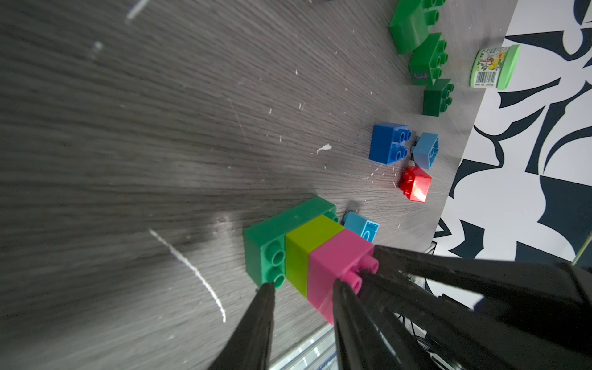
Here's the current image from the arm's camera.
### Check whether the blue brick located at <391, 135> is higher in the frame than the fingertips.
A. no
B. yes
B

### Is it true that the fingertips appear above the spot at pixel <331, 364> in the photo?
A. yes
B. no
A

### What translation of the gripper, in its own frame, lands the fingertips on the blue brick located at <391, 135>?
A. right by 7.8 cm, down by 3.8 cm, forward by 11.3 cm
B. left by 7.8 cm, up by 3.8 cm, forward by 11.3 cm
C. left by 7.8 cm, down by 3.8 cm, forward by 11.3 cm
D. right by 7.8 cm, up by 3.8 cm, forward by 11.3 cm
D

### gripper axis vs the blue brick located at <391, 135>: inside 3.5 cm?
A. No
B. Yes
A

